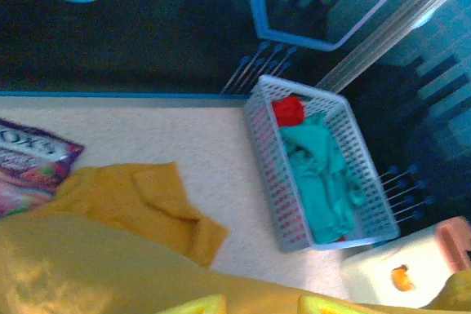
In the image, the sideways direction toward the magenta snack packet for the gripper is left.
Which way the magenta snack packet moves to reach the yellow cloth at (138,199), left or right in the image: right.
